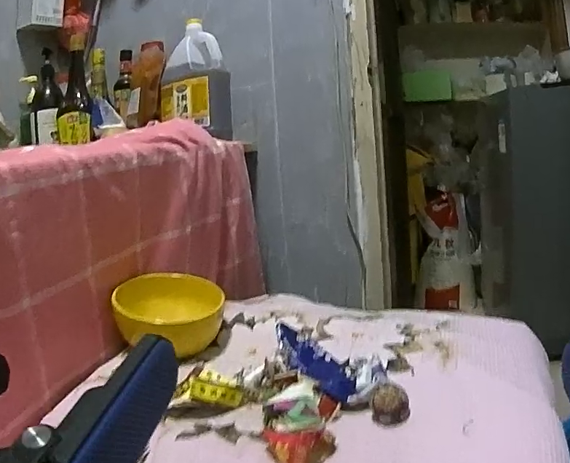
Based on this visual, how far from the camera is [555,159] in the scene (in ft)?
3.46

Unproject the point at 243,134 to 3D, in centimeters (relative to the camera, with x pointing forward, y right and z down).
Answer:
(93.4, -9.1, -20.4)

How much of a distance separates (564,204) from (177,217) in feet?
3.37

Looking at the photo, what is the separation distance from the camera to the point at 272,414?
0.34 m

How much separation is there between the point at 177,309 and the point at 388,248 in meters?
0.52

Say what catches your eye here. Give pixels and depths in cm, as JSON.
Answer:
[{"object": "open doorway", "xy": [503, 42], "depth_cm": 184.3}]

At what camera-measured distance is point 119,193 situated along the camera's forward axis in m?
0.52

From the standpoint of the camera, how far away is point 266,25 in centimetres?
87.2

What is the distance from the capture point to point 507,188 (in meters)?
1.17

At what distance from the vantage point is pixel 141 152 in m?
0.56

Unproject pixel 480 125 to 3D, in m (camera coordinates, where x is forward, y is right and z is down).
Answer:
(1.458, 0.692, -0.381)

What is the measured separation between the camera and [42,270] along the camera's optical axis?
40.2cm

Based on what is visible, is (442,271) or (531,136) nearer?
(531,136)

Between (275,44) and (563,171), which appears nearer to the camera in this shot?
(275,44)

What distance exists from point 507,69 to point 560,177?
42.82 inches

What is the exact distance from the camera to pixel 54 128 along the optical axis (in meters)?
0.83

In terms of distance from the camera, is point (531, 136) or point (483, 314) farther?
point (483, 314)

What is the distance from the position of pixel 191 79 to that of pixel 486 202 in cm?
114.7
